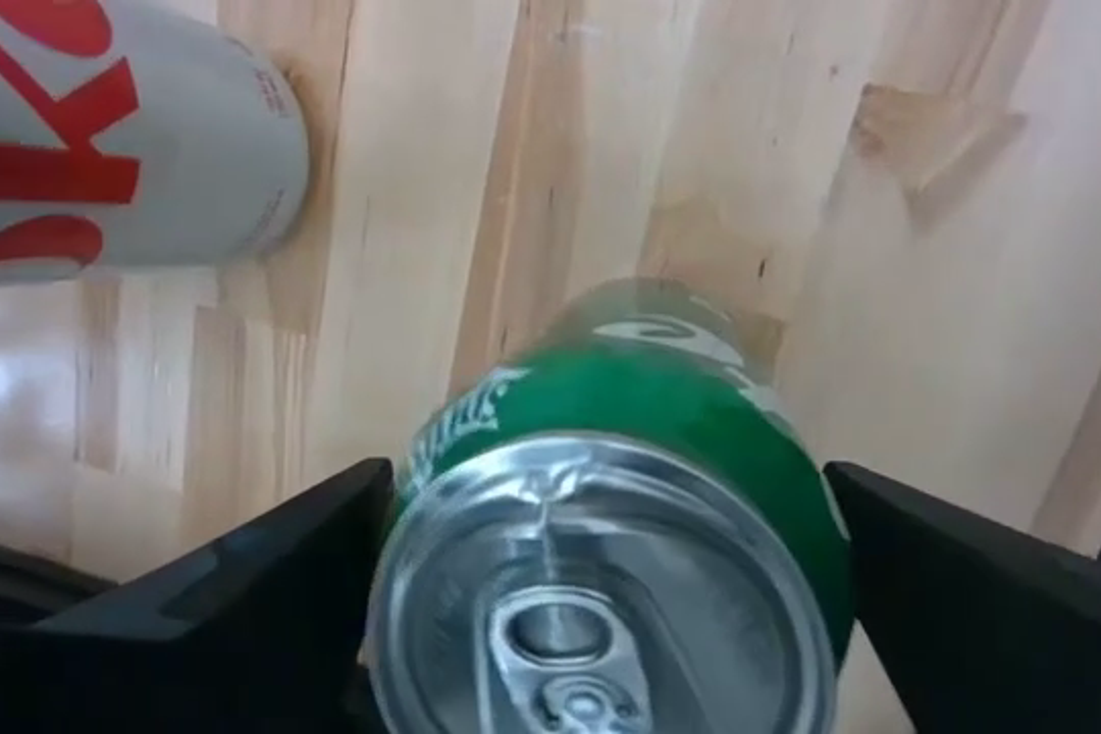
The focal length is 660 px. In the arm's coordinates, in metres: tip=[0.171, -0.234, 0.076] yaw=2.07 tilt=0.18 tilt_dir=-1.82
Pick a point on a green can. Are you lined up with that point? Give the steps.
Green can: at (608, 535)
Spot straight below the gripper: (609, 487)
Gap right in the picture ~ 0.001 m
Gap up in the picture ~ 0.008 m, ignoring height (the point only appears below the landing spot because of the viewpoint)
Picture right, in the arm's axes = (cos(yaw), sin(yaw)) = (cos(2.07), sin(2.07)) = (-0.479, 0.878)
Picture up, in the arm's axes = (-sin(yaw), cos(yaw)) = (-0.878, -0.479)
Move = gap right * picture right + gap up * picture up = 0.001 * (-0.479, 0.878) + 0.008 * (-0.878, -0.479) = (-0.008, -0.003) m
New position = tip + move = (0.171, -0.234) + (-0.008, -0.003) = (0.163, -0.237) m
Length of the move = sqrt((-0.008)**2 + (-0.003)**2) = 0.009 m
Lined up (within 0.02 m)? 0.009 < 0.02, so yes
